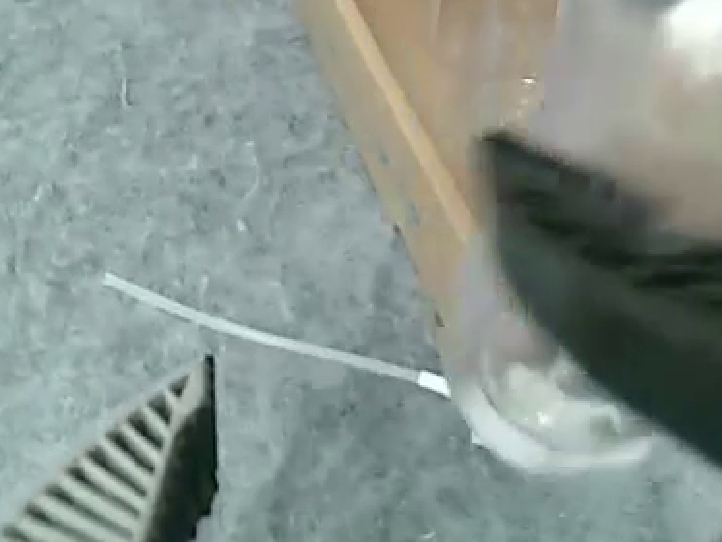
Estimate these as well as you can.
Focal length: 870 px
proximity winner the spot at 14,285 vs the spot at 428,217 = the spot at 428,217
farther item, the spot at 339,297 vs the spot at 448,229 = the spot at 339,297
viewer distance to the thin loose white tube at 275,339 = 0.26 metres
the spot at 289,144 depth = 0.30 metres
